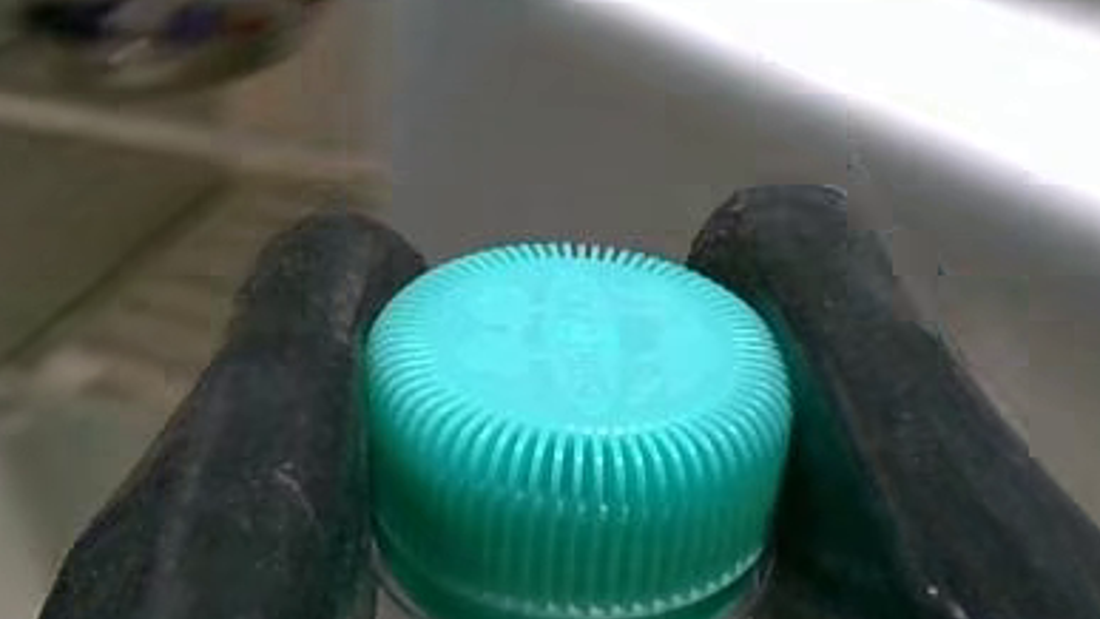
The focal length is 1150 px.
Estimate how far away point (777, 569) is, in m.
0.08
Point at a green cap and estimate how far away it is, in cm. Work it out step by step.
Pixel: (581, 407)
Endpoints: (373, 457), (783, 457)
Size in pixels = 783 − 373 = 410 px
True size ≈ 2.6 cm
Distance from the camera = focal length × true size / size in pixels = 1150 × 2.6 / 410 = 7.3 cm
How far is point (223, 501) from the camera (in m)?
0.06
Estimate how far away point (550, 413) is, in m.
0.07
